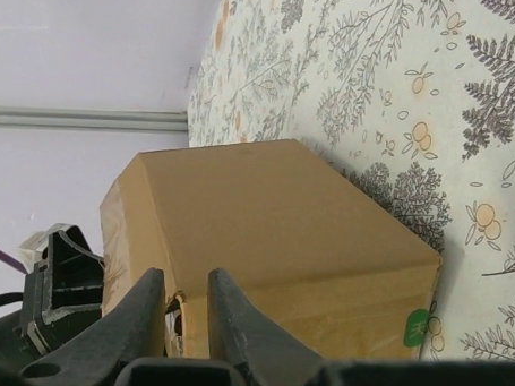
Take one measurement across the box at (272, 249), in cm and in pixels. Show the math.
True size ~ 17.2 cm
Endpoints: (104, 249), (430, 249)
Apparent size = 430 - 104 = 326 px
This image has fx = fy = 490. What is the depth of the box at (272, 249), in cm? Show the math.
Depth = focal length * true size / apparent size = 490 * 17.2 / 326 = 25.9 cm
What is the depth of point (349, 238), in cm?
22.8
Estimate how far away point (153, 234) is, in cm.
24.1
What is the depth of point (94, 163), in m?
0.921
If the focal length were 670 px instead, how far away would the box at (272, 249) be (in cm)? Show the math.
Depth = focal length * true size / apparent size = 670 * 17.2 / 326 = 35.3 cm
